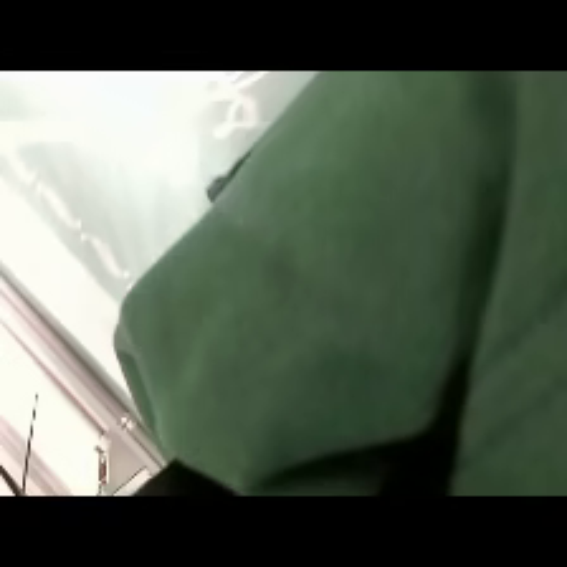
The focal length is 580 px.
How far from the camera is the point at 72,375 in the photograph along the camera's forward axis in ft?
1.257

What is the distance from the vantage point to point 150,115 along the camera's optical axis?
0.811 ft

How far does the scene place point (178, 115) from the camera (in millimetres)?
239

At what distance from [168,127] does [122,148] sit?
3.0 centimetres

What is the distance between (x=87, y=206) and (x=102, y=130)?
0.046 m

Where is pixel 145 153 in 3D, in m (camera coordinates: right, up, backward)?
(-0.045, 0.072, -0.258)

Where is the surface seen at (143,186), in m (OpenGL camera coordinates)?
(-0.048, 0.060, -0.268)

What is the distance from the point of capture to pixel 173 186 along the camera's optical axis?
25.7 cm

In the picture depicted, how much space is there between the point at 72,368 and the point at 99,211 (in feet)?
0.420

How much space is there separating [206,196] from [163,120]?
0.036 meters

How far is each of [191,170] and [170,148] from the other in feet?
0.044

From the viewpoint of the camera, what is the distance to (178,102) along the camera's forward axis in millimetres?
236

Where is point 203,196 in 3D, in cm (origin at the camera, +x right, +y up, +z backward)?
(-1.8, 5.1, -25.0)

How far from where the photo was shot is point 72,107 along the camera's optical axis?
0.887 ft

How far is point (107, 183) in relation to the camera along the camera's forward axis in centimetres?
28.1

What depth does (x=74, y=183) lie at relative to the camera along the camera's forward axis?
0.295 metres

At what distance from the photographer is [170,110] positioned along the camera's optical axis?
240 mm
